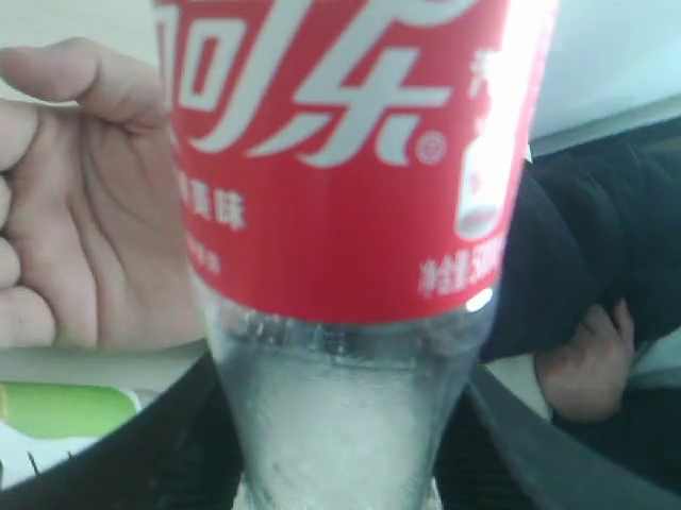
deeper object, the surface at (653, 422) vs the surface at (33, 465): the surface at (653, 422)
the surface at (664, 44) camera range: 0.721 meters
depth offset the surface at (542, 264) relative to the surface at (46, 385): 0.215 meters
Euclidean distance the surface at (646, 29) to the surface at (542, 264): 0.448 meters
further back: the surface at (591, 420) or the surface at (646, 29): the surface at (646, 29)
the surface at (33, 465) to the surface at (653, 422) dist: 0.536 meters
